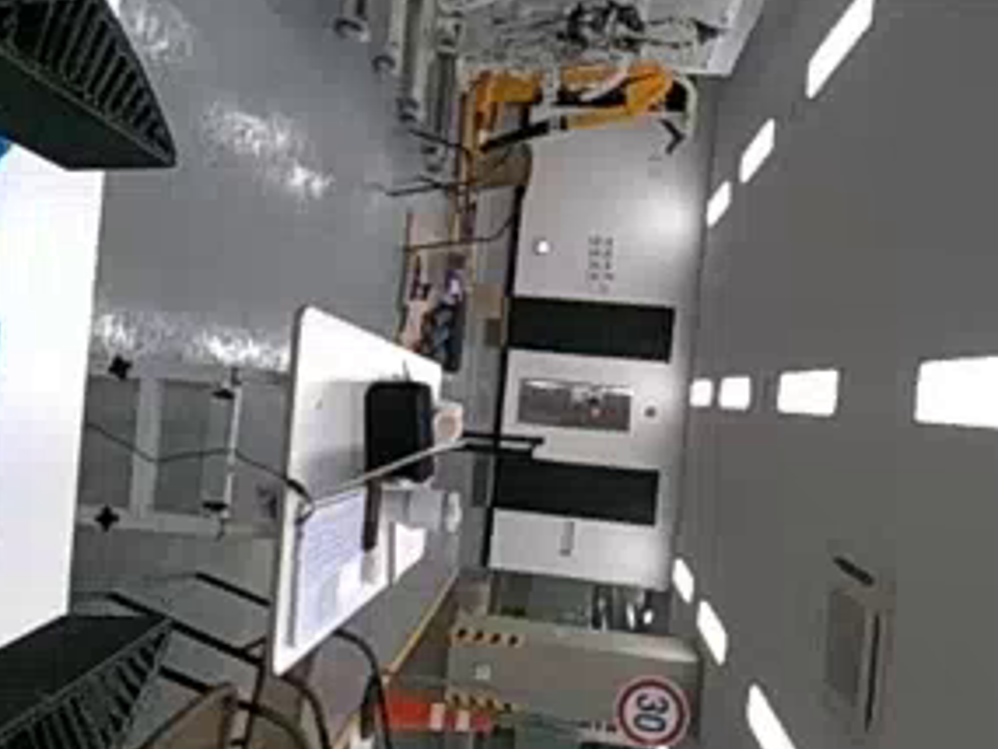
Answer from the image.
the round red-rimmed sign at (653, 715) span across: 0.4 meters
